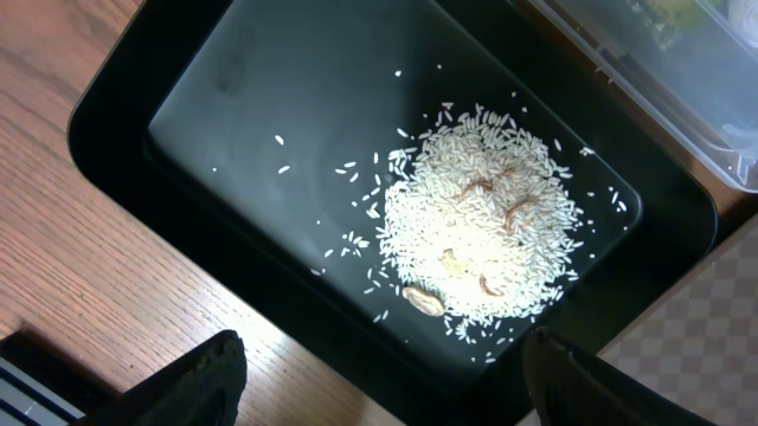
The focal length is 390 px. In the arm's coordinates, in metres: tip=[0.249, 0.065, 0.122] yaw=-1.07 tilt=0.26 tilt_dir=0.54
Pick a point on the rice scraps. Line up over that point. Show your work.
Rice scraps: at (480, 231)
Where the gripper would land: (383, 229)
Error right in the image: about 0.054 m
Error up in the image: about 0.001 m
Image right, in the arm's axes = (cos(yaw), sin(yaw)) = (cos(-1.07), sin(-1.07)) = (0.480, -0.877)
Image up, in the arm's axes = (-sin(yaw), cos(yaw)) = (0.877, 0.480)
Move = error right * image right + error up * image up = 0.054 * (0.480, -0.877) + 0.001 * (0.877, 0.480) = (0.027, -0.047) m
Target = tip + move = (0.249, 0.065) + (0.027, -0.047) = (0.276, 0.018) m
Distance to move = sqrt(0.027^2 + (-0.047)^2) = 0.054 m
Lined up before moving (within 0.02 m)? 0.054 >= 0.02, so no
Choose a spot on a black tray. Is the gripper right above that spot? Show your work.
Black tray: at (143, 108)
Where the gripper would land: (383, 229)
Error right in the image: about -0.130 m
Error up in the image: about 0.067 m
Image right, in the arm's axes = (cos(yaw), sin(yaw)) = (cos(-1.07), sin(-1.07)) = (0.480, -0.877)
Image up, in the arm's axes = (-sin(yaw), cos(yaw)) = (0.877, 0.480)
Move = error right * image right + error up * image up = -0.130 * (0.480, -0.877) + 0.067 * (0.877, 0.480) = (-0.004, 0.146) m
Target = tip + move = (0.249, 0.065) + (-0.004, 0.146) = (0.245, 0.211) m
Distance to move = sqrt((-0.004)^2 + 0.146^2) = 0.146 m
Lined up (within 0.02 m)? 0.146 >= 0.02, so no
